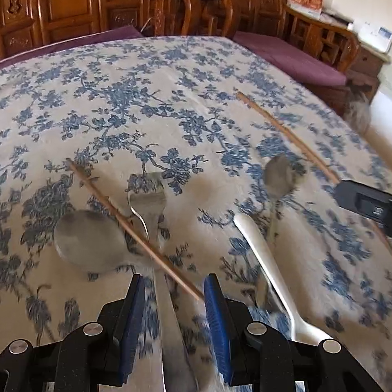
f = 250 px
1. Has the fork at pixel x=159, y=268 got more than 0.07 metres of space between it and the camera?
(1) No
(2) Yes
2
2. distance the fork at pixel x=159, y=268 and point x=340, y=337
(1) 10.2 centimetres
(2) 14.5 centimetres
2
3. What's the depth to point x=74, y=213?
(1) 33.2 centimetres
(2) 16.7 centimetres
2
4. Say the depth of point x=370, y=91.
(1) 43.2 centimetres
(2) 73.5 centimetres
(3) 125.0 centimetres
3
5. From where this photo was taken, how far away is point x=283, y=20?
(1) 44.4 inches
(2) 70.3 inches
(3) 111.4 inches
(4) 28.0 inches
1
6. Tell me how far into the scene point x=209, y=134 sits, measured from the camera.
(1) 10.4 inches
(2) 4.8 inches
1
